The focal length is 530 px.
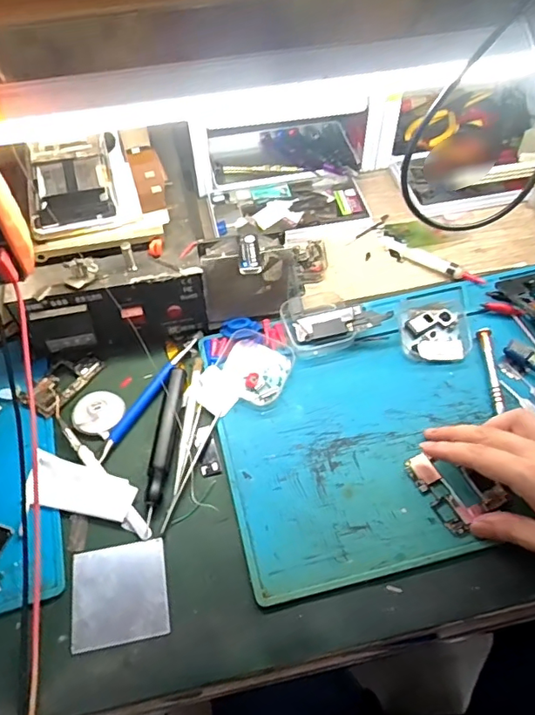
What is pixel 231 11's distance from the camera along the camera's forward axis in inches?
12.11

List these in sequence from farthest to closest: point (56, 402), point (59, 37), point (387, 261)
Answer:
point (387, 261) → point (56, 402) → point (59, 37)

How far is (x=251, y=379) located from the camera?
47.6cm

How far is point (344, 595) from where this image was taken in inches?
14.67

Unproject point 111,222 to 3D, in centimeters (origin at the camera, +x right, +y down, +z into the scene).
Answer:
(-13.2, -11.3, 44.4)

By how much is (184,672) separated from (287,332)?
0.288 m

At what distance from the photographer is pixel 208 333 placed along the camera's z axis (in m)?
0.507

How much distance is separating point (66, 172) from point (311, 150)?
0.321 m

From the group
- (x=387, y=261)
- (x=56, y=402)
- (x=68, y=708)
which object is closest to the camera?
(x=68, y=708)

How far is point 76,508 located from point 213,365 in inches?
6.53

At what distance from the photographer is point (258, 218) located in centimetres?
61.1

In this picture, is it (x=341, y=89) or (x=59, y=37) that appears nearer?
(x=59, y=37)

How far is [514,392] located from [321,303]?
0.195 metres

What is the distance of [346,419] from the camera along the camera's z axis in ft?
1.496

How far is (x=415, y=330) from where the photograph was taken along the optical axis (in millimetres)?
499

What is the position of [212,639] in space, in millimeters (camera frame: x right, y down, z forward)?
(-38, 195, 362)

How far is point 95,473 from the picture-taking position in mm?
427

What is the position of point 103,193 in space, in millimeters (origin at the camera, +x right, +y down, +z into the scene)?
(-144, -144, 463)

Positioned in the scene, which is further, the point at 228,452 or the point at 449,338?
the point at 449,338

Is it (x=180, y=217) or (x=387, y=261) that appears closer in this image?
(x=180, y=217)

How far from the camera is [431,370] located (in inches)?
19.05

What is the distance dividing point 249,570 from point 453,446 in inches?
6.98

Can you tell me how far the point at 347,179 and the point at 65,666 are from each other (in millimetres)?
563
